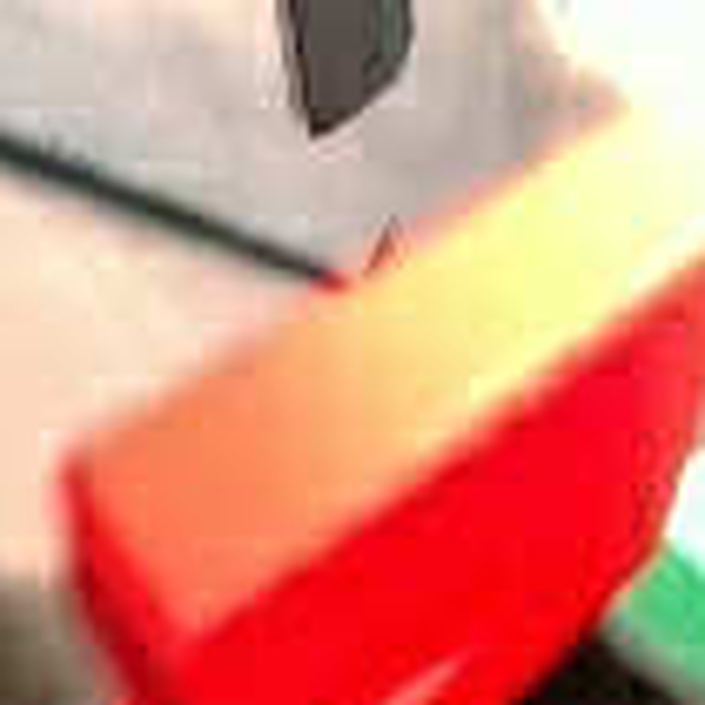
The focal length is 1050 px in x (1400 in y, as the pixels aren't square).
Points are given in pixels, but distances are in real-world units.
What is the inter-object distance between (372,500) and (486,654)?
46 millimetres

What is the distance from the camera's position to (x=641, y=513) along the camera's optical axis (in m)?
0.169

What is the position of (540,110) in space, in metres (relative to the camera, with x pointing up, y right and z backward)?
(0.120, 0.126, -0.701)

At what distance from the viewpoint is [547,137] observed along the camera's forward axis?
0.695m

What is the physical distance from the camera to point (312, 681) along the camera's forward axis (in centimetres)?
12.2

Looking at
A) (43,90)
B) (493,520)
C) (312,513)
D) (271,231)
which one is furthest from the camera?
(271,231)

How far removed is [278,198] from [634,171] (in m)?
0.325

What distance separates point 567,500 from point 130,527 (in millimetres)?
65

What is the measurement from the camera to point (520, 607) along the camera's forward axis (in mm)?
153

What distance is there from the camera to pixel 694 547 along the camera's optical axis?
315mm

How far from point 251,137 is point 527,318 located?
34.0cm

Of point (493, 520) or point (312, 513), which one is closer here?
point (312, 513)

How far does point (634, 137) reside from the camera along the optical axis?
158 mm

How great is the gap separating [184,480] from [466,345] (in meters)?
0.037

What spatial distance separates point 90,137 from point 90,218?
0.83 inches

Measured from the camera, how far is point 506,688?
163 millimetres

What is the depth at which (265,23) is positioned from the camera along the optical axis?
48.5cm

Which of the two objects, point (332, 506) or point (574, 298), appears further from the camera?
point (574, 298)

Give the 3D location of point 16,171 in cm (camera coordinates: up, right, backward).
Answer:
(4.4, -11.0, -37.3)

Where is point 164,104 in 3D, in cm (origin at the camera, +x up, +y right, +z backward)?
(7.0, -7.0, -42.1)

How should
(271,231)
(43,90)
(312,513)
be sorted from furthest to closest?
(271,231), (43,90), (312,513)

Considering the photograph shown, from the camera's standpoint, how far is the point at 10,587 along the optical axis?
0.206 metres

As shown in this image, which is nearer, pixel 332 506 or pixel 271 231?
pixel 332 506
